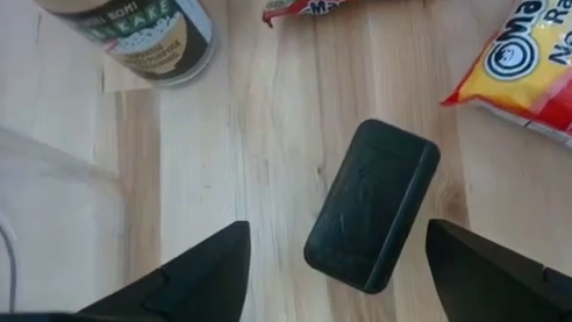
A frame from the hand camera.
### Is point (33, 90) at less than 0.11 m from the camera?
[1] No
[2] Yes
1

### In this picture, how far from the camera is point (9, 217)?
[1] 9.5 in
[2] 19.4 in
1

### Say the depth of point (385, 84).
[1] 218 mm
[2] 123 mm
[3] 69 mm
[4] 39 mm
1

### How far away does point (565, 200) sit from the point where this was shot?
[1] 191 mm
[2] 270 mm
1

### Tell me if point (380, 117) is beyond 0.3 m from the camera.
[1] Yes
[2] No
2

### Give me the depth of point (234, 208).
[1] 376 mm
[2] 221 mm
2

